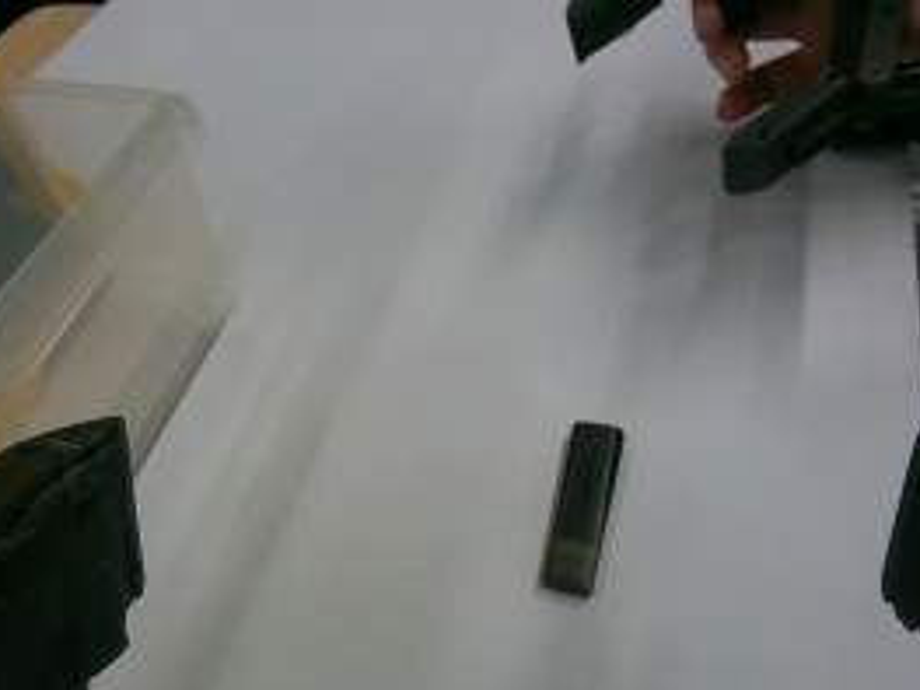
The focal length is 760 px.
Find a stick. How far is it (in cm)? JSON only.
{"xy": [582, 509], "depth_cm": 25.1}
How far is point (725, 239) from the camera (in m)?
0.32
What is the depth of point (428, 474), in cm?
27.3
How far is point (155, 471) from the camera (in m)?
0.29
